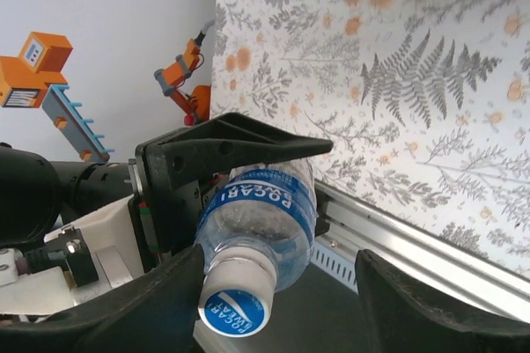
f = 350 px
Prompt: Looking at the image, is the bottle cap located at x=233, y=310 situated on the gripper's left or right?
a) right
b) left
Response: b

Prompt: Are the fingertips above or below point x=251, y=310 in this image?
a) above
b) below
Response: a

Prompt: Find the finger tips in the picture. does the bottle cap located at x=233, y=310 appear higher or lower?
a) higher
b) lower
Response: b

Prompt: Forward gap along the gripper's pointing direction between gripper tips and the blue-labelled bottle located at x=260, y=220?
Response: 2.1 centimetres

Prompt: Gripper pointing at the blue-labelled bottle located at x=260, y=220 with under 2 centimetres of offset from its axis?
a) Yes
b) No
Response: a

